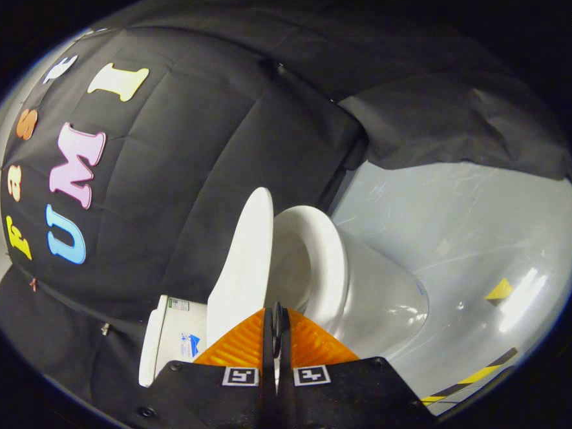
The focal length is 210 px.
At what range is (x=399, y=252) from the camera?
0.61 m

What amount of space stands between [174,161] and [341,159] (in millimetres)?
623

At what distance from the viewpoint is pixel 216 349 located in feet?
0.25

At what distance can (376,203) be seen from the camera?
0.75 m

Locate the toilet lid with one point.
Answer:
(245, 263)

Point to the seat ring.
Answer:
(324, 256)

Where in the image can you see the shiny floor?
(471, 210)

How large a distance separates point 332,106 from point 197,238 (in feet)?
2.60

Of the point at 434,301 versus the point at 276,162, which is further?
the point at 276,162

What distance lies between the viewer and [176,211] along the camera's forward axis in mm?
691

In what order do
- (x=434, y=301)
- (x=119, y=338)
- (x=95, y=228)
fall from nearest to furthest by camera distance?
1. (x=434, y=301)
2. (x=95, y=228)
3. (x=119, y=338)

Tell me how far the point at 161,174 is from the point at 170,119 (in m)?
0.22

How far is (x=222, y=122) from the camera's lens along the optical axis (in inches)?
24.08

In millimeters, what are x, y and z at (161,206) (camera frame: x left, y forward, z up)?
(444, 669, 40)

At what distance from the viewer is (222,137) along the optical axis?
24.91 inches

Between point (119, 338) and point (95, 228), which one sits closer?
point (95, 228)

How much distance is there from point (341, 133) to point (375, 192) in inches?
11.66

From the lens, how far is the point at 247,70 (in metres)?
0.56

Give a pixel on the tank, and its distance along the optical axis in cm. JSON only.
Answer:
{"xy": [168, 337], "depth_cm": 34.7}

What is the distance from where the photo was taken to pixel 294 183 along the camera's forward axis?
2.501 ft

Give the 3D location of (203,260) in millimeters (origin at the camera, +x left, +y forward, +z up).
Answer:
(333, 796, -213)
